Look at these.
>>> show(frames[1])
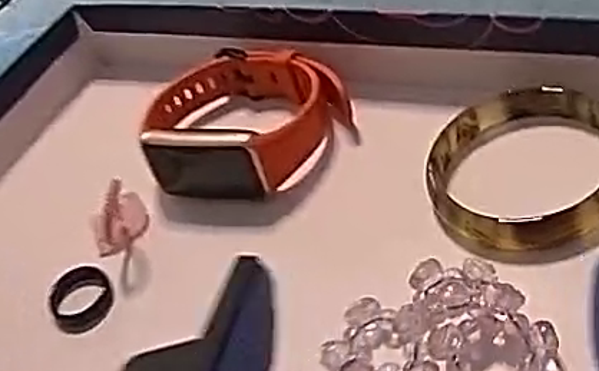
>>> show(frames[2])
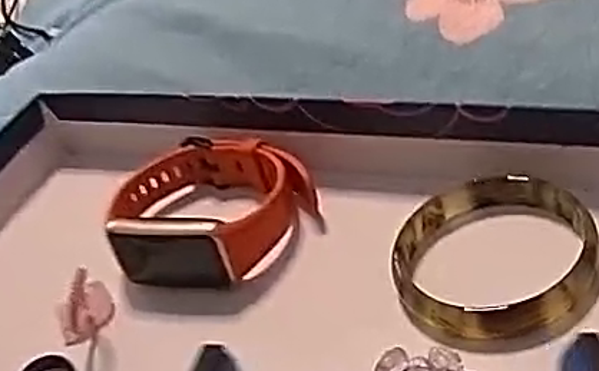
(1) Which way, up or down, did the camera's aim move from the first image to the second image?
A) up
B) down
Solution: A
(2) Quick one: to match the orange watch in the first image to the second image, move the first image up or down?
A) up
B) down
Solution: B
